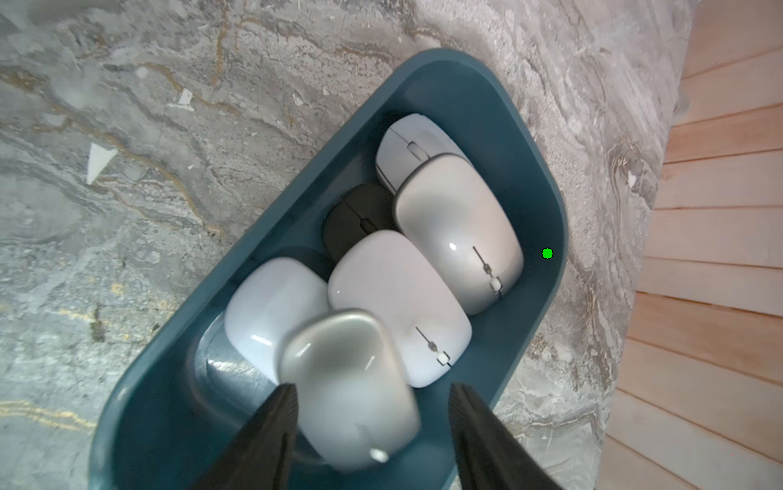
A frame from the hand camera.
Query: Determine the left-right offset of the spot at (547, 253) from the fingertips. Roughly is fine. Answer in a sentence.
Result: The arm's lateral step to align the jaws with the spot at (547, 253) is 12 cm right.
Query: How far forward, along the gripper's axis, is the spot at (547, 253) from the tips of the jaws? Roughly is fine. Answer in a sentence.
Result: In the pointing direction, the distance still to close between the jaws and the spot at (547, 253) is 11 cm.
